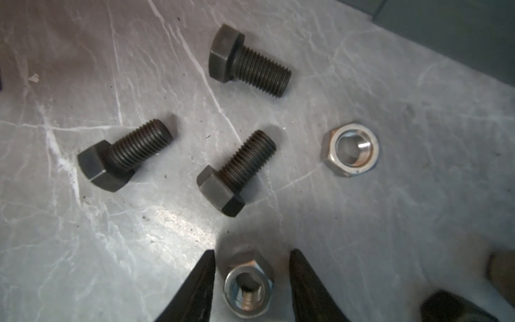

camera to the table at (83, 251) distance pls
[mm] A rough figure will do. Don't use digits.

one hundred ten millimetres

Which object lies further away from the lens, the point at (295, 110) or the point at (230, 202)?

the point at (295, 110)

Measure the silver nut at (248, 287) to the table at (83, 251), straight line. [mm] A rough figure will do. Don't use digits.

one hundred two millimetres

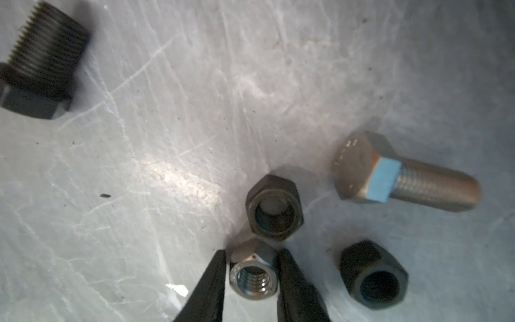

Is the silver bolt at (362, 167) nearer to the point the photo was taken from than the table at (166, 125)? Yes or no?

yes

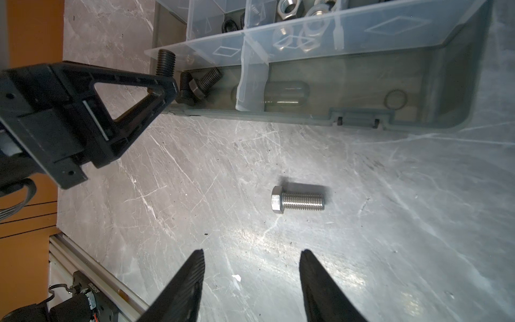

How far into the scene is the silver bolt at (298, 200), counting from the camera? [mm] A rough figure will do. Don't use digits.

one hundred seventy-five millimetres

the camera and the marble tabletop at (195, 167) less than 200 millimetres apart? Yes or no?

no

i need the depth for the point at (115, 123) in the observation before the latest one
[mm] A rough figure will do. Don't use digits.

eighty-nine millimetres

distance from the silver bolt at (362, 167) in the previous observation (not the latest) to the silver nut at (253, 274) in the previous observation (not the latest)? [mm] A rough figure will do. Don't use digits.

seventy-two millimetres

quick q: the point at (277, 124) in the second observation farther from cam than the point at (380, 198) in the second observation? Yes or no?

yes

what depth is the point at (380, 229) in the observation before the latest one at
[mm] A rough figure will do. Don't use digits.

eighty-eight millimetres

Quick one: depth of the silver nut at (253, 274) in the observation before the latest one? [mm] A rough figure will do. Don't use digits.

ninety-three millimetres

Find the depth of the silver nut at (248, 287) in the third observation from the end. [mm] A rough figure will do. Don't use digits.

ninety-nine millimetres

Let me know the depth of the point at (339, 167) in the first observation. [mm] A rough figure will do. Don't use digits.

ninety millimetres

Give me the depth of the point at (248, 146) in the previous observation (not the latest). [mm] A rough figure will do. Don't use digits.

eighty-five millimetres

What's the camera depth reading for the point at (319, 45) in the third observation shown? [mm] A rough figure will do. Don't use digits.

one hundred fifty-eight millimetres

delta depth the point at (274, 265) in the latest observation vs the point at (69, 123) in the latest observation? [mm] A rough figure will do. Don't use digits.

eighty-six millimetres

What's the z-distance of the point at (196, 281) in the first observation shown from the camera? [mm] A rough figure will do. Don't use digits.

seventy-one millimetres

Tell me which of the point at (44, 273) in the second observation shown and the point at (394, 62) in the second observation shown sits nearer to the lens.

the point at (394, 62) in the second observation shown

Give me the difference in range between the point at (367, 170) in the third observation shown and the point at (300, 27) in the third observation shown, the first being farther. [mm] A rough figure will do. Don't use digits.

twenty-five millimetres

